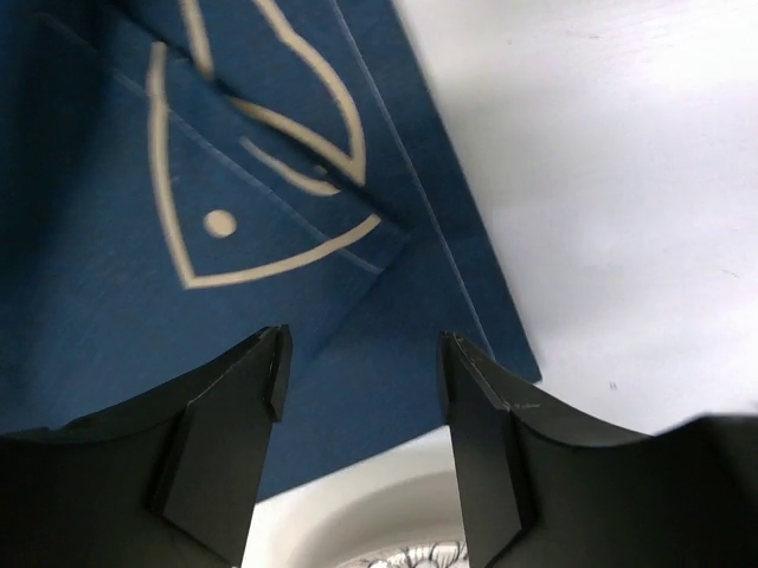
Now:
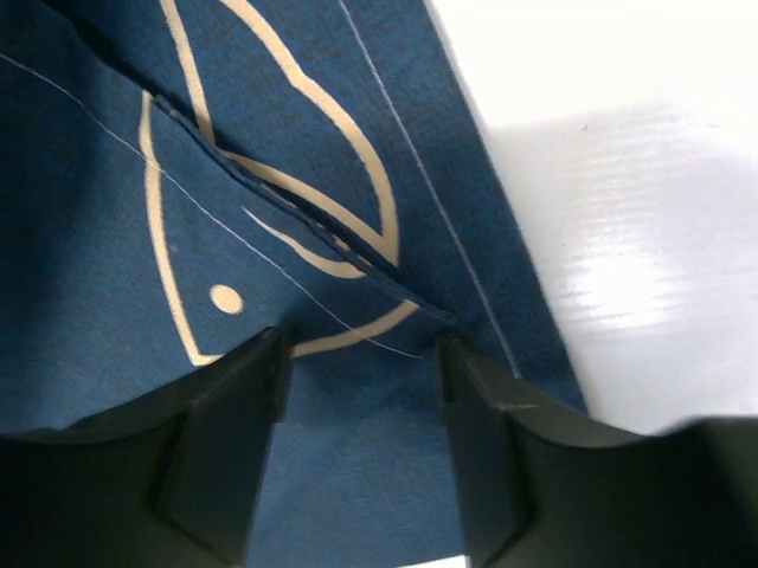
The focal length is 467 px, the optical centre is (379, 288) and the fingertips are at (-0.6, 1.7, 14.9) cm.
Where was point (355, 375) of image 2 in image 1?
[335, 279]
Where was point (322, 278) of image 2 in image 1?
[304, 196]
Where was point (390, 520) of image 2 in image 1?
[363, 412]
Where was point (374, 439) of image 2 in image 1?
[347, 343]
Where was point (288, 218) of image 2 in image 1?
[279, 147]
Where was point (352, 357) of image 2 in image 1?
[332, 263]
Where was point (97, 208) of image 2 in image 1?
[103, 146]
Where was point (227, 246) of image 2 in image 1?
[225, 175]
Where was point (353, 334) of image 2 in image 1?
[330, 244]
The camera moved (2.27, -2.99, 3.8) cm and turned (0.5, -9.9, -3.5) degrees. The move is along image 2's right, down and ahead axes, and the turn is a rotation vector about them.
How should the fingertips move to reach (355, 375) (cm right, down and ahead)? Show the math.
In image 1: (335, 279)
Lens distortion: small
With the camera's turn undone = (335, 279) rotated by (-0.5, 9.9, 3.5) degrees = (416, 283)
Parallax in y = 283 - 375 = -92 px
Pixels from centre = 283 - 288 = -5 px
Depth = (focal length * move down - pixels from centre * move ahead) / parallax = (467 * (-2.99) - (-5) * 3.8) / (-92) = (-1396.33 - (-19)) / (-92) = -1377.33 / (-92) = 15.0 cm
Right of the camera = (x - centre x) * depth / focal length = (355 - 379) * 15.0 / 467 = -0.8 cm
Down from the camera = (y - centre y) * depth / focal length = (375 - 288) * 15.0 / 467 = 2.8 cm
Offset = (right, down, depth) - fingertips = (-0.8, 2.8, 15.0) - (-0.6, 1.7, 14.9) = (-0.2, 1.1, 0.1) cm
If I closed now, would that point be between the fingertips? yes
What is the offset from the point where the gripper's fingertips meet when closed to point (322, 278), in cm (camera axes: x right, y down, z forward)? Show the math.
In image 1: (304, 196)
Lens distortion: small
With the camera's turn undone = (304, 196) rotated by (-0.5, 9.9, 3.5) degrees = (391, 199)
Parallax in y = 199 - 278 = -79 px
Pixels from centre = 199 - 288 = -89 px
Depth = (focal length * move down - pixels from centre * move ahead) / parallax = (467 * (-2.99) - (-89) * 3.8) / (-79) = (-1396.33 - (-338.2)) / (-79) = -1058.13 / (-79) = 13.4 cm
Right of the camera = (x - centre x) * depth / focal length = (322 - 379) * 13.4 / 467 = -1.6 cm
Down from the camera = (y - centre y) * depth / focal length = (278 - 288) * 13.4 / 467 = -0.3 cm
Offset = (right, down, depth) - fingertips = (-1.6, -0.3, 13.4) - (-0.6, 1.7, 14.9) = (-1.0, -2.0, -1.5) cm
If I closed now, would that point be between the fingertips? no
